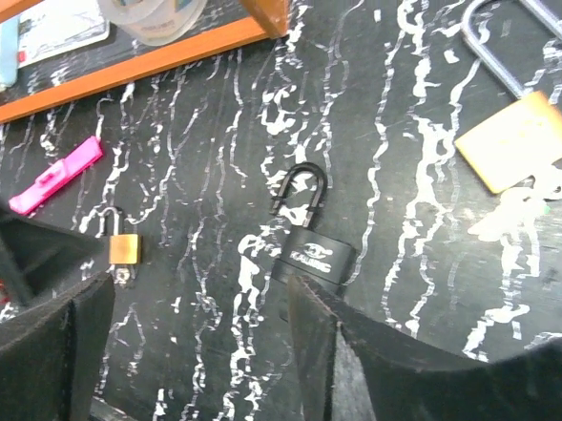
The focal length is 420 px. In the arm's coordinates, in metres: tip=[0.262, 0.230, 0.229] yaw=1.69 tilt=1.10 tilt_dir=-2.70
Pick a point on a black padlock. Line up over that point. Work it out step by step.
Black padlock: at (316, 257)
Where the gripper would land: (349, 283)
Offset right in the image: about -0.018 m
Offset up in the image: about 0.020 m
Image right, in the arm's axes = (cos(yaw), sin(yaw)) = (cos(1.69), sin(1.69)) = (-0.119, 0.993)
Image up, in the arm's axes = (-sin(yaw), cos(yaw)) = (-0.993, -0.119)
Move = offset right * image right + offset up * image up = -0.018 * (-0.119, 0.993) + 0.020 * (-0.993, -0.119) = (-0.018, -0.020) m
Goal = tip + move = (0.262, 0.230) + (-0.018, -0.020) = (0.244, 0.210) m
Length of the move = sqrt((-0.018)^2 + (-0.020)^2) = 0.027 m
Lined up before moving (within 0.02 m)? 0.027 >= 0.02, so no
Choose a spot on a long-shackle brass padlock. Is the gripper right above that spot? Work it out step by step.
Long-shackle brass padlock: at (527, 137)
Where the gripper would land: (349, 283)
Offset right in the image: about 0.123 m
Offset up in the image: about 0.092 m
Image right, in the arm's axes = (cos(yaw), sin(yaw)) = (cos(1.69), sin(1.69)) = (-0.119, 0.993)
Image up, in the arm's axes = (-sin(yaw), cos(yaw)) = (-0.993, -0.119)
Move = offset right * image right + offset up * image up = 0.123 * (-0.119, 0.993) + 0.092 * (-0.993, -0.119) = (-0.106, 0.111) m
Goal = tip + move = (0.262, 0.230) + (-0.106, 0.111) = (0.156, 0.341) m
Length of the move = sqrt((-0.106)^2 + 0.111^2) = 0.153 m
Lined up (within 0.02 m)? 0.153 >= 0.02, so no
